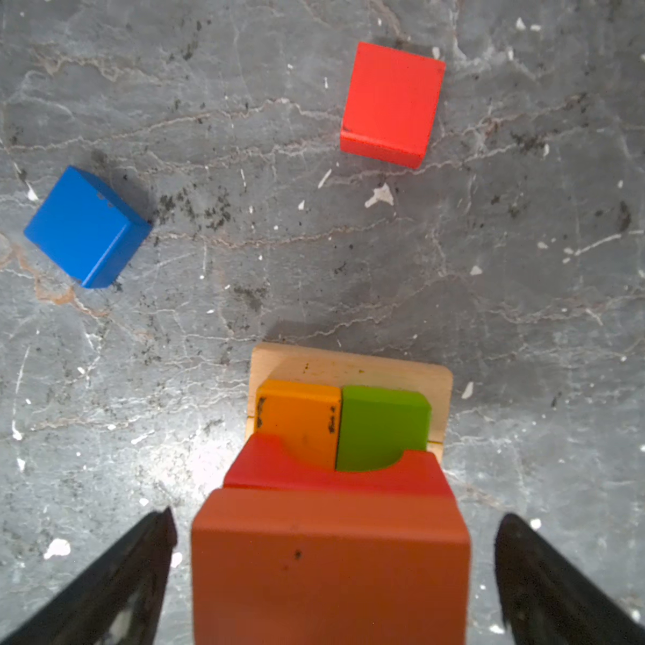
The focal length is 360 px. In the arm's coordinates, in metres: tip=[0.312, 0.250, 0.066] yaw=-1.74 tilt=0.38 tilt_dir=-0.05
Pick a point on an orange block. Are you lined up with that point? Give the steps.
Orange block: at (297, 408)
Going straight down, the gripper lands at: (329, 530)
Error right in the picture: about -0.012 m
Error up in the picture: about 0.021 m
Picture right, in the arm's axes = (cos(yaw), sin(yaw)) = (cos(-1.74), sin(-1.74)) = (-0.168, -0.986)
Picture up, in the arm's axes = (-sin(yaw), cos(yaw)) = (0.986, -0.168)
Move = error right * picture right + error up * picture up = -0.012 * (-0.168, -0.986) + 0.021 * (0.986, -0.168) = (0.023, 0.008) m
Goal = tip + move = (0.312, 0.250) + (0.023, 0.008) = (0.335, 0.258) m
Length of the move = sqrt(0.023^2 + 0.008^2) = 0.024 m
Lined up (within 0.02 m)? 0.024 >= 0.02, so no
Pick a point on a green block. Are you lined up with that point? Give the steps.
Green block: at (386, 417)
Going straight down, the gripper lands at: (329, 530)
Error right in the picture: about 0.018 m
Error up in the picture: about 0.019 m
Picture right, in the arm's axes = (cos(yaw), sin(yaw)) = (cos(-1.74), sin(-1.74)) = (-0.168, -0.986)
Picture up, in the arm's axes = (-sin(yaw), cos(yaw)) = (0.986, -0.168)
Move = error right * picture right + error up * picture up = 0.018 * (-0.168, -0.986) + 0.019 * (0.986, -0.168) = (0.016, -0.021) m
Goal = tip + move = (0.312, 0.250) + (0.016, -0.021) = (0.328, 0.229) m
Length of the move = sqrt(0.016^2 + (-0.021)^2) = 0.026 m
Lined up (within 0.02 m)? 0.026 >= 0.02, so no
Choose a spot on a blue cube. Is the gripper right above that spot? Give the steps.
Blue cube: at (89, 231)
Going straight down, the gripper lands at: (329, 530)
Error right in the picture: about -0.087 m
Error up in the picture: about 0.078 m
Picture right, in the arm's axes = (cos(yaw), sin(yaw)) = (cos(-1.74), sin(-1.74)) = (-0.168, -0.986)
Picture up, in the arm's axes = (-sin(yaw), cos(yaw)) = (0.986, -0.168)
Move = error right * picture right + error up * picture up = -0.087 * (-0.168, -0.986) + 0.078 * (0.986, -0.168) = (0.092, 0.073) m
Goal = tip + move = (0.312, 0.250) + (0.092, 0.073) = (0.404, 0.323) m
Length of the move = sqrt(0.092^2 + 0.073^2) = 0.117 m
Lined up (within 0.02 m)? 0.117 >= 0.02, so no
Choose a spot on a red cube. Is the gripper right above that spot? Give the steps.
Red cube: at (397, 79)
Going straight down, the gripper lands at: (329, 530)
Error right in the picture: about 0.021 m
Error up in the picture: about 0.124 m
Picture right, in the arm's axes = (cos(yaw), sin(yaw)) = (cos(-1.74), sin(-1.74)) = (-0.168, -0.986)
Picture up, in the arm's axes = (-sin(yaw), cos(yaw)) = (0.986, -0.168)
Move = error right * picture right + error up * picture up = 0.021 * (-0.168, -0.986) + 0.124 * (0.986, -0.168) = (0.119, -0.042) m
Goal = tip + move = (0.312, 0.250) + (0.119, -0.042) = (0.431, 0.208) m
Length of the move = sqrt(0.119^2 + (-0.042)^2) = 0.126 m
Lined up (within 0.02 m)? 0.126 >= 0.02, so no
